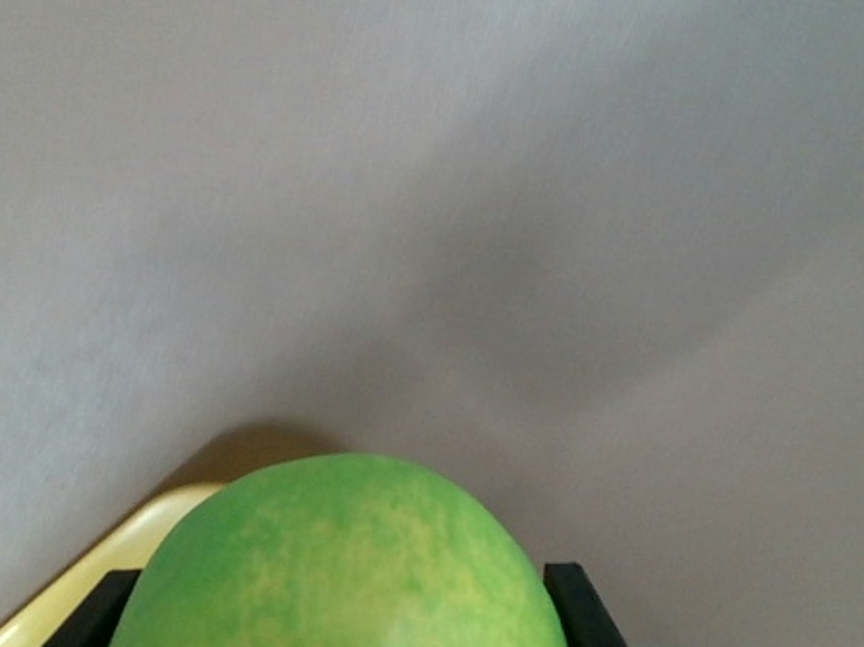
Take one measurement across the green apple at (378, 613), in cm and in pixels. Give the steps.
True size ≈ 6.9 cm
Edges: (124, 613), (555, 613)
Apparent size = 555 − 124 = 431 px
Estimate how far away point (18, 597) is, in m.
0.278
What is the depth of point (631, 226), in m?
0.237
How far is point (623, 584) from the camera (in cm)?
26.9
